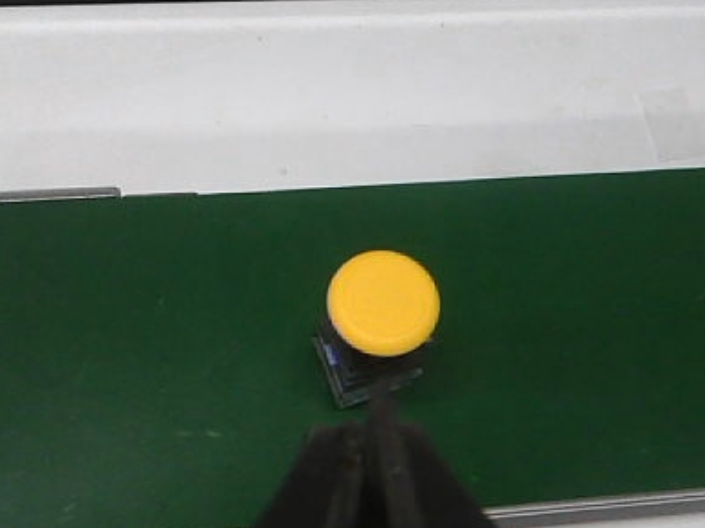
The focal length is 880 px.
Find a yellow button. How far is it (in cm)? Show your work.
Pixel: (383, 300)
Endpoints: (327, 303), (439, 303)
Span in pixels = 439 - 327 = 112 px
Real span ≈ 4.0 cm
Depth = focal length * real span / span in pixels = 880 * 4.0 / 112 = 31.4 cm
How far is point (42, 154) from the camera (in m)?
0.468
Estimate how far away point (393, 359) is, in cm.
34.2
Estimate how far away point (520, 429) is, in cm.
36.1
